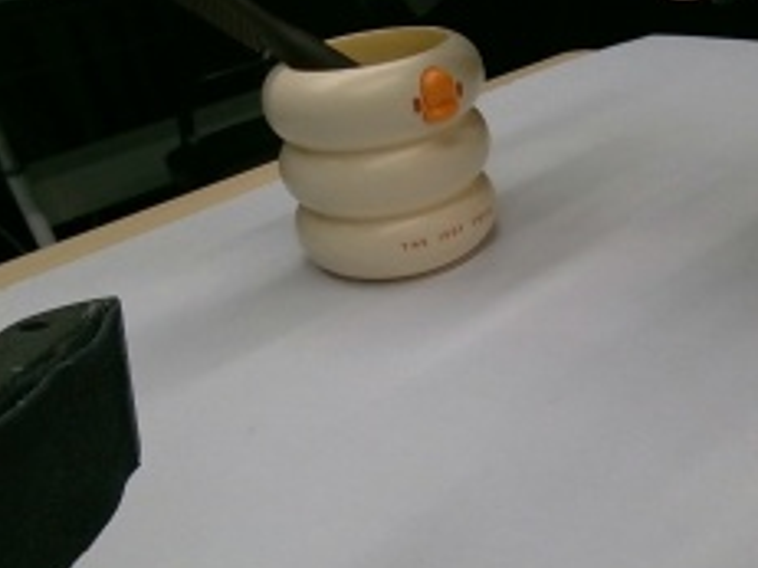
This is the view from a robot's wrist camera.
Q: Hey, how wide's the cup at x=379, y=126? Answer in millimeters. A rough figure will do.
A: The true width of the cup at x=379, y=126 is 97 millimetres.
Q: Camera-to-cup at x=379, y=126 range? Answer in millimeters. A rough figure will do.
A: From the lens, the cup at x=379, y=126 is about 294 millimetres away.
